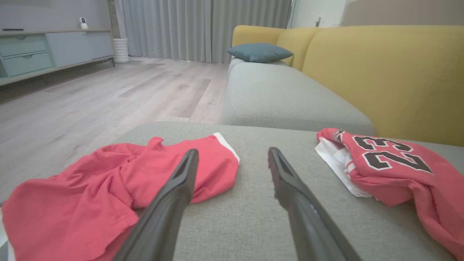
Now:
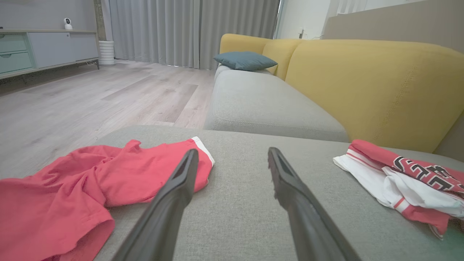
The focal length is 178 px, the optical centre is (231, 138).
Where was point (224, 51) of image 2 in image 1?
[237, 43]
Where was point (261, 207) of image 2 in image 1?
hidden
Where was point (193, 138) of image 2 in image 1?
[215, 134]
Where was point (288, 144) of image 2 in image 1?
[315, 139]
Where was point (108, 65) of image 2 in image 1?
[123, 63]
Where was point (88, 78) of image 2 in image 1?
[105, 75]
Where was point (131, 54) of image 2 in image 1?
[144, 50]
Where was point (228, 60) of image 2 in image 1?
[242, 52]
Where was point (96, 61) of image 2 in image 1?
[111, 58]
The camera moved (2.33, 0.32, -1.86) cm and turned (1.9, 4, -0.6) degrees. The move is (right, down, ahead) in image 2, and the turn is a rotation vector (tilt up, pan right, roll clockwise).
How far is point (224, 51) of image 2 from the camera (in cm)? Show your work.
In image 1: (237, 43)
Lens distortion: small
Without the rotation = (237, 43) rotated by (-1.9, -4, 0.6) degrees = (226, 50)
Shift in x = 226 - 224 = 2 px, too small to triangulate
Estimated depth: about 265.2 cm
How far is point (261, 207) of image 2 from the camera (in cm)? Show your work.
In image 1: hidden, so can't triangulate
Estimated depth: about 24.9 cm
